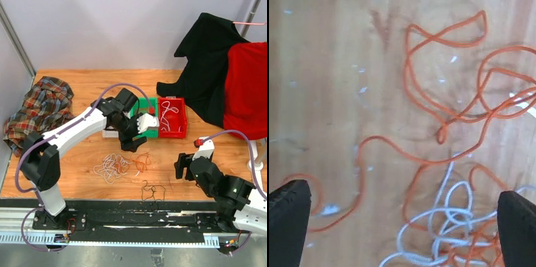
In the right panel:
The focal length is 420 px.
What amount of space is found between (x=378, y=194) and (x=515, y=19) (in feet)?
0.432

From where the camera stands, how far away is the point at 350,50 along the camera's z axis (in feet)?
0.784

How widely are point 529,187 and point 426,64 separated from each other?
0.102m

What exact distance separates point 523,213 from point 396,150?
0.145 m

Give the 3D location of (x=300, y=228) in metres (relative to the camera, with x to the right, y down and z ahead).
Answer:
(-0.034, 0.031, 0.138)

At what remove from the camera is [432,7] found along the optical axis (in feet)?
0.768

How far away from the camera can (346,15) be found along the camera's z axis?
0.234 m

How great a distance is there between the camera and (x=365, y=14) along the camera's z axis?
23.4 cm

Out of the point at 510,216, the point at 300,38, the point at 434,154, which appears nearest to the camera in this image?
the point at 510,216

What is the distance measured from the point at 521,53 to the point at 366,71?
0.090 meters

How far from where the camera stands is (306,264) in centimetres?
27.5

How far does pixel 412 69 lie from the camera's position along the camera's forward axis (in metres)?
0.243

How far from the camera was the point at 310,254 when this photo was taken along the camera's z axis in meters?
0.273

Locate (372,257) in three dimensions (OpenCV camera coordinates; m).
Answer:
(-0.019, 0.082, 0.275)

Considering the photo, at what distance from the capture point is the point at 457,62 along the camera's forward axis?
24.3 cm

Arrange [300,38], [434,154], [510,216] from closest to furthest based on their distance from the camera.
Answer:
[510,216] < [300,38] < [434,154]

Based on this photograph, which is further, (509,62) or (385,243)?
(385,243)

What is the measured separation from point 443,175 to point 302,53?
0.363 feet

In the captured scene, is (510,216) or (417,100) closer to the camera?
(510,216)

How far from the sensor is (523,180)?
0.264 meters

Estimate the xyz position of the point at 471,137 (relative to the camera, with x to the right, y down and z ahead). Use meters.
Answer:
(0.042, 0.003, 0.255)
